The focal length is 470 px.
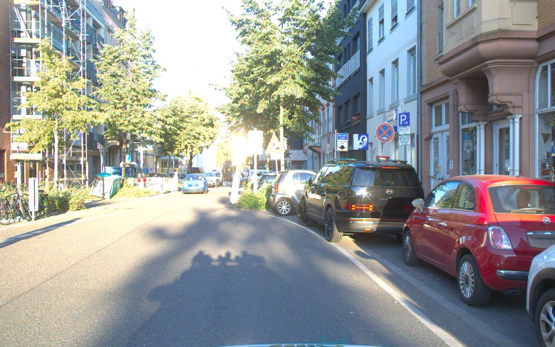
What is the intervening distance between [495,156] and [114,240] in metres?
10.1

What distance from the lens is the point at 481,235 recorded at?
548cm

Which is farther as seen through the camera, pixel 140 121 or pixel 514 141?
pixel 140 121

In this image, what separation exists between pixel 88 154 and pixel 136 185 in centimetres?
966

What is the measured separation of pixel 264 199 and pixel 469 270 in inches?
544

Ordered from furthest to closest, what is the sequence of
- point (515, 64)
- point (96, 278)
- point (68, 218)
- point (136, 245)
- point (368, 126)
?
point (368, 126)
point (68, 218)
point (515, 64)
point (136, 245)
point (96, 278)

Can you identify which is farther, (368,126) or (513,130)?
(368,126)

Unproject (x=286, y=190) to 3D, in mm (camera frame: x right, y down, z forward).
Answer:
(134, 652, 16282)

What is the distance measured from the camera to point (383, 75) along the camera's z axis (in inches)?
955

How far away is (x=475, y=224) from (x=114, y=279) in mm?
4869

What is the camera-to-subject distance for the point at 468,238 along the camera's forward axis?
568 centimetres

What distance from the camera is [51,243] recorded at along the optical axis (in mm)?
10184

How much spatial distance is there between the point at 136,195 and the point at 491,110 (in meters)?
21.6

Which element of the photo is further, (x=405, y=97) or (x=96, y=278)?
(x=405, y=97)

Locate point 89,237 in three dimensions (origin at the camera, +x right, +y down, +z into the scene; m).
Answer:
(-4.39, 1.46, 10.62)

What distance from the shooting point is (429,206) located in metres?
7.16

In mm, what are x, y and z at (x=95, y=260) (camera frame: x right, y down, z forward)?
(-3184, 1456, 7954)

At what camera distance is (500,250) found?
5.20m

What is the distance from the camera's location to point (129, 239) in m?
10.2

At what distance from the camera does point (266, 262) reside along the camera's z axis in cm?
779

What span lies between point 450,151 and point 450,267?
10458mm

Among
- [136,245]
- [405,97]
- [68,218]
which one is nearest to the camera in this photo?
[136,245]

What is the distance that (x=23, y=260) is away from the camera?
8073mm
